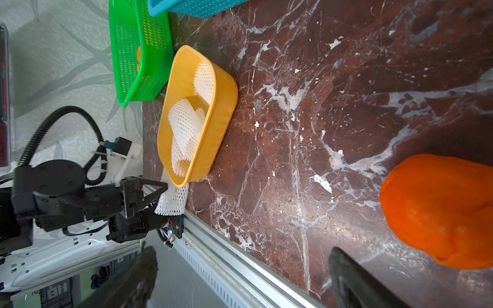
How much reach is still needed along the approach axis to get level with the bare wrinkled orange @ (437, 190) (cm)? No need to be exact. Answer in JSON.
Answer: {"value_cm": 3}
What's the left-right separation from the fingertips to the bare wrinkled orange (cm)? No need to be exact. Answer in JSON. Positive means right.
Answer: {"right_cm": 13}
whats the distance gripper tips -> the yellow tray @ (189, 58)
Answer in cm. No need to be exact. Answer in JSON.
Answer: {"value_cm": 34}
